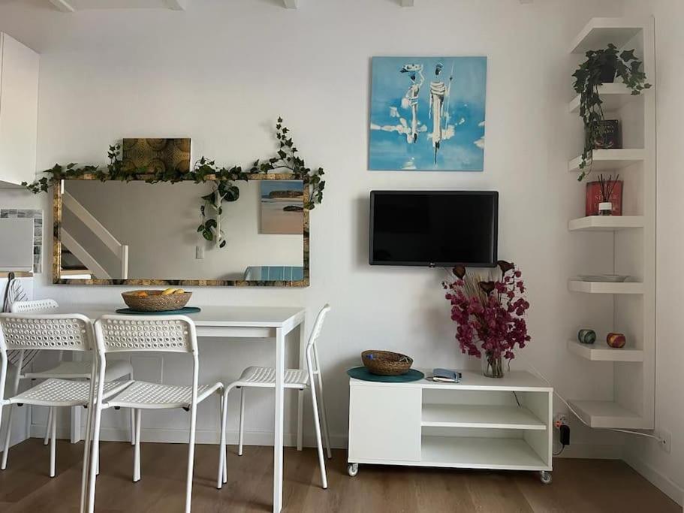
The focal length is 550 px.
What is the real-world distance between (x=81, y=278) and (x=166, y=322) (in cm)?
142

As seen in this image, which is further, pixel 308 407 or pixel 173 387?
pixel 308 407

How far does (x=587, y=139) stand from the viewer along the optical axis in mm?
2895

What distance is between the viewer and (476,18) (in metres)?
3.21

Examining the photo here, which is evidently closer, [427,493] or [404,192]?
[427,493]

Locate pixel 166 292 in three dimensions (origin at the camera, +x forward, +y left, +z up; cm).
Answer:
(278, 89, -18)

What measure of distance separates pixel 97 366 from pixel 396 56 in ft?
7.56

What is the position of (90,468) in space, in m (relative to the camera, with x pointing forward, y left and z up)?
(2.23, 1.02, -0.86)

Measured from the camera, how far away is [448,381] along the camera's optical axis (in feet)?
9.20

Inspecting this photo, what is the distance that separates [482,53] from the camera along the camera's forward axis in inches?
126

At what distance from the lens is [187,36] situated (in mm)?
3336

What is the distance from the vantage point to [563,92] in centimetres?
316

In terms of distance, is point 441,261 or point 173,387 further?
point 441,261

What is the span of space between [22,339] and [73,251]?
112cm

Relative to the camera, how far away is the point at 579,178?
2920 millimetres

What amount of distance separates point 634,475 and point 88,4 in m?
4.07

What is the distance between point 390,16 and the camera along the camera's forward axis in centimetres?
325

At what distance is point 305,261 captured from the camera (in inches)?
126

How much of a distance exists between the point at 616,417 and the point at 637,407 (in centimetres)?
14

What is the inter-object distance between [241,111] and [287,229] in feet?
2.52

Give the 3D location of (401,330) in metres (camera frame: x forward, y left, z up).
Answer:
(3.20, -0.35, -0.43)
